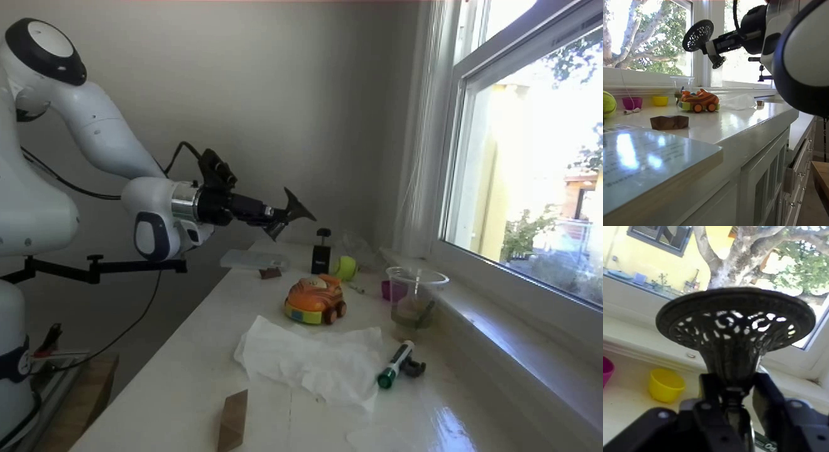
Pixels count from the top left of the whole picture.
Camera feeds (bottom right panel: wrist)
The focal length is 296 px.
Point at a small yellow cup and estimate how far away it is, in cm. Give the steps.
Position in the image: (664, 389)
Opposite edges: (648, 382), (684, 389)
Size in pixels = sqrt((684 - 648)^2 + (389 - 382)^2) = 37 px
Actual size ≈ 5.8 cm
Distance = focal length * actual size / size in pixels = 296 * 5.8 / 37 = 46.4 cm
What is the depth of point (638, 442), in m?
0.102
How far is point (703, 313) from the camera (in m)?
0.142
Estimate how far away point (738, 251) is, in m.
0.550
